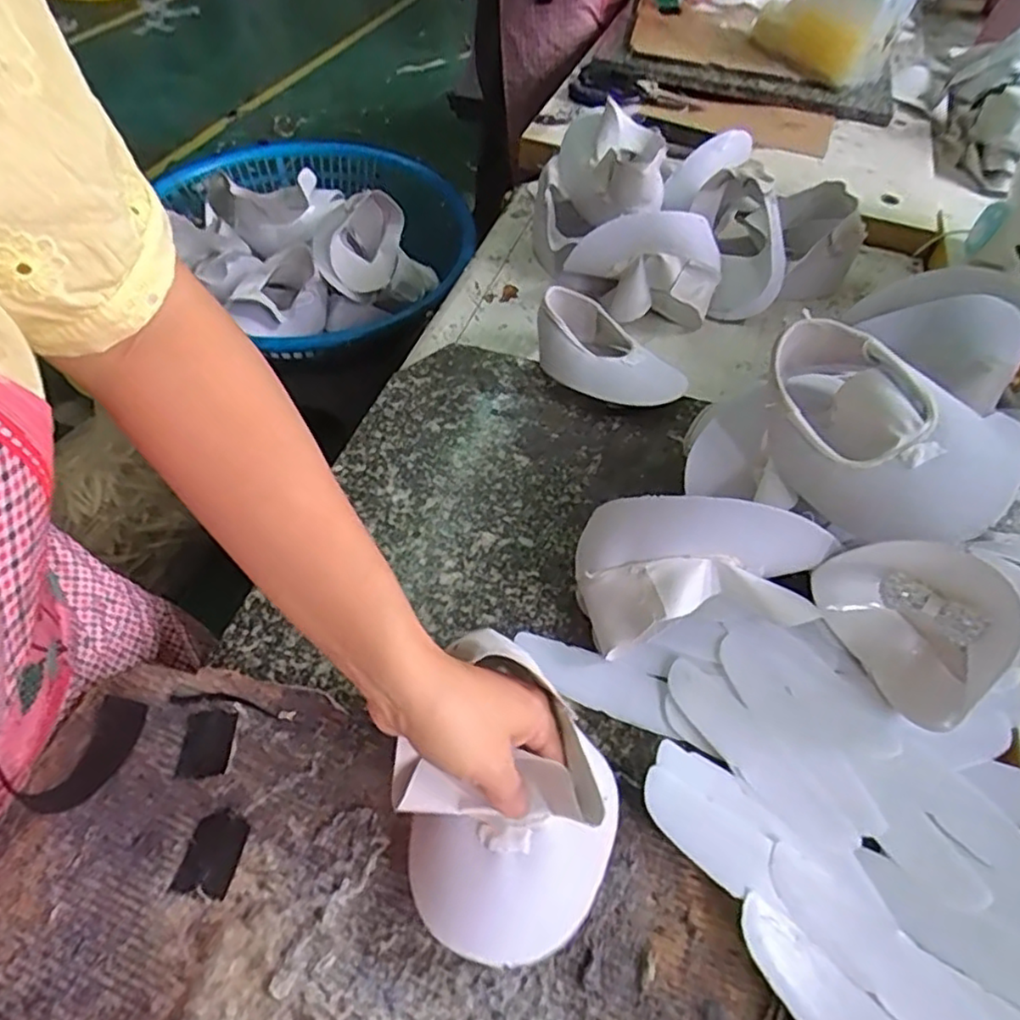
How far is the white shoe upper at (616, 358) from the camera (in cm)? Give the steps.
Edges: (545, 291), (675, 400)
True size ≈ 15.7 cm
Size in the image = sqrt((675 - 545)^2 + (400 - 291)^2) = 170 px
Focal length ≈ 660 px
Distance = focal length * true size / size in the image = 660 * 15.7 / 170 = 61.0 cm
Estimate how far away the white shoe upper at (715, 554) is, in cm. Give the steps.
Edges: (576, 587), (835, 538)
True size ≈ 16.9 cm
Size in the image = sqrt((835 - 576)^2 + (587 - 538)^2) = 264 px
Distance = focal length * true size / size in the image = 660 * 16.9 / 264 = 42.2 cm
